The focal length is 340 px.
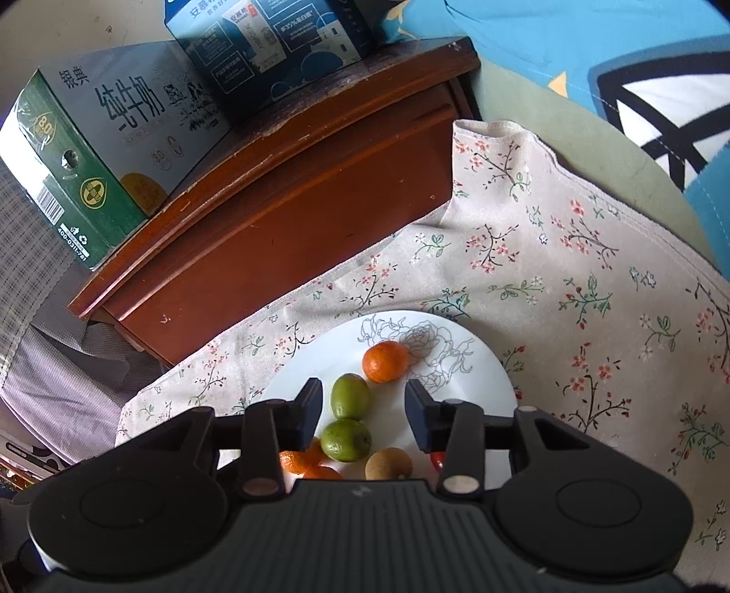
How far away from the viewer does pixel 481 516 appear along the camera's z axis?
0.047 m

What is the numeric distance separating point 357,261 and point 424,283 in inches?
3.16

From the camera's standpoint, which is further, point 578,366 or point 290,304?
point 290,304

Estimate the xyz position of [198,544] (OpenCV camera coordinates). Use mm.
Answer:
(-25, 37, 39)

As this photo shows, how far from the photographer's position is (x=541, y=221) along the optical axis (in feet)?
0.767

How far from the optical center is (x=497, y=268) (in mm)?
264

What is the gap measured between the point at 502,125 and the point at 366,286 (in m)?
0.190

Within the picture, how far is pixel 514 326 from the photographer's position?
0.731ft

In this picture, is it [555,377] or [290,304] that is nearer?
[555,377]

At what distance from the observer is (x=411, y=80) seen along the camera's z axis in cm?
22.0

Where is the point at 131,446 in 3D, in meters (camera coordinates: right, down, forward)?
(-0.053, 0.032, 0.060)

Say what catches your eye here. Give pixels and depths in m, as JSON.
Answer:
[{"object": "brown fruit", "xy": [389, 463], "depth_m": 0.178}]

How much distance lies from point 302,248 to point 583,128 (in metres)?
0.261

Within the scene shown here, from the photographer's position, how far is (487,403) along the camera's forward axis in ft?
0.626

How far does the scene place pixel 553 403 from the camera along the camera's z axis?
0.179 meters

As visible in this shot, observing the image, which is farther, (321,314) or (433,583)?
(321,314)

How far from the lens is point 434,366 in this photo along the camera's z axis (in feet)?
0.756

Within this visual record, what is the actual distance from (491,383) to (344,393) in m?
0.096
